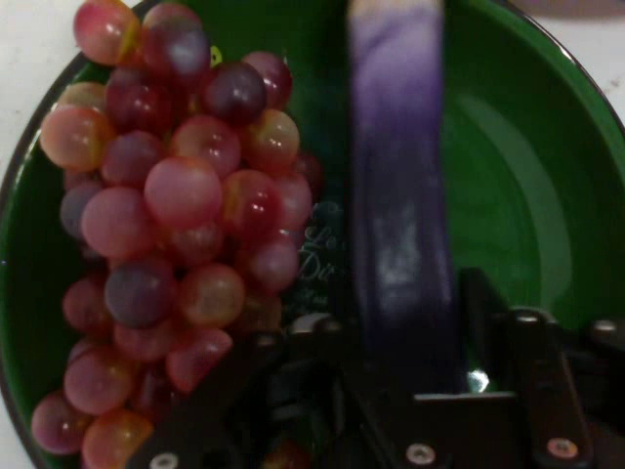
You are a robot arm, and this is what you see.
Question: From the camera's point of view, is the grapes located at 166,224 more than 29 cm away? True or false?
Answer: False.

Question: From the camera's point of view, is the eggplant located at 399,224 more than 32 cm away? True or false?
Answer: False.

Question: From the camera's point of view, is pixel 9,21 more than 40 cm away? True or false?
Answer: False.

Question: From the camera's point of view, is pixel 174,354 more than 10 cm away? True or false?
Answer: True.

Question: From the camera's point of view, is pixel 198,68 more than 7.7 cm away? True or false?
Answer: True.

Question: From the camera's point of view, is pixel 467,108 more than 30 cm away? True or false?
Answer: False.

